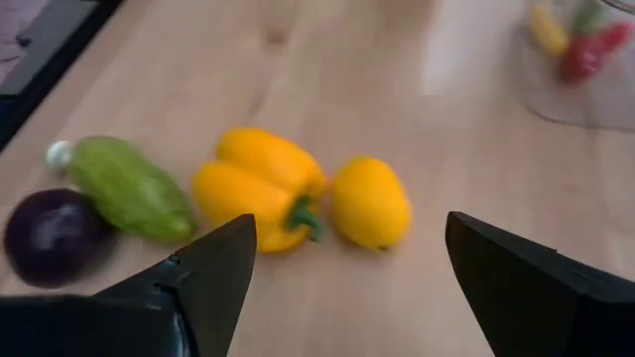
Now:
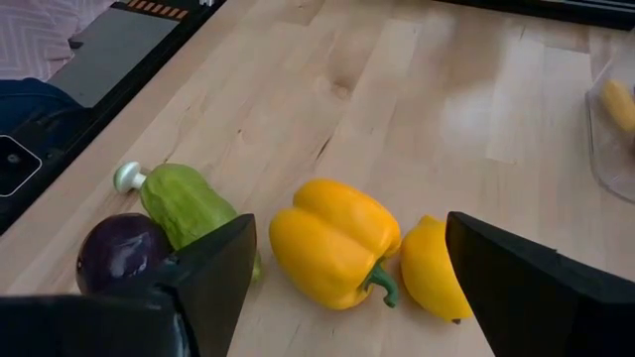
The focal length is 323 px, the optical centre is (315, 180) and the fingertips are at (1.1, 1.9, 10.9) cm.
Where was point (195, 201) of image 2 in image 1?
[121, 169]
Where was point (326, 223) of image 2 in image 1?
[245, 171]
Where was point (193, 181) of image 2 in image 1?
[119, 150]
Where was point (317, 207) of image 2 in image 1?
[238, 157]
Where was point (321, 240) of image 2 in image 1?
[241, 187]
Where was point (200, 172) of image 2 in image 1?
[132, 140]
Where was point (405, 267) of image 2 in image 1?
[335, 205]
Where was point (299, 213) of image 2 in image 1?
[220, 165]
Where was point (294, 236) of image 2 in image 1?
[215, 186]
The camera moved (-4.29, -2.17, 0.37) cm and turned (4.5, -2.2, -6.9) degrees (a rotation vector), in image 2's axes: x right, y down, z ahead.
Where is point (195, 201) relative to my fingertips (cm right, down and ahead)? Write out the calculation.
Match in image 1: (121, 169)
Lens distortion: small
Corrected for the turn = (121, 169) rotated by (-4.5, 2.2, 6.9) degrees = (139, 172)
Parallax in x = 139 - 195 = -56 px
Pixels from centre = 139 - 315 = -176 px
Depth = (focal length * move right - pixels from centre * move ahead) / parallax = (323 * (-4.29) - (-176) * 0.37) / (-56) = (-1385.67 - (-65.12)) / (-56) = -1320.55 / (-56) = 23.6 cm
Right of the camera = (x - centre x) * depth / focal length = (195 - 315) * 23.6 / 323 = -8.8 cm
Down from the camera = (y - centre y) * depth / focal length = (201 - 180) * 23.6 / 323 = 1.5 cm
Offset = (right, down, depth) - fingertips = (-8.8, 1.5, 23.6) - (1.1, 1.9, 10.9) = (-9.9, -0.4, 12.7) cm
Between the fingers? no
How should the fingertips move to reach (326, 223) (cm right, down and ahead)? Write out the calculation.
Match in image 1: (245, 171)
Lens distortion: small
Corrected for the turn = (245, 171) rotated by (-4.5, 2.2, 6.9) degrees = (258, 189)
Parallax in x = 258 - 326 = -68 px
Pixels from centre = 258 - 315 = -57 px
Depth = (focal length * move right - pixels from centre * move ahead) / parallax = (323 * (-4.29) - (-57) * 0.37) / (-68) = (-1385.67 - (-21.09)) / (-68) = -1364.58 / (-68) = 20.1 cm
Right of the camera = (x - centre x) * depth / focal length = (326 - 315) * 20.1 / 323 = 0.7 cm
Down from the camera = (y - centre y) * depth / focal length = (223 - 180) * 20.1 / 323 = 2.7 cm
Offset = (right, down, depth) - fingertips = (0.7, 2.7, 20.1) - (1.1, 1.9, 10.9) = (-0.4, 0.8, 9.2) cm
Between the fingers? no
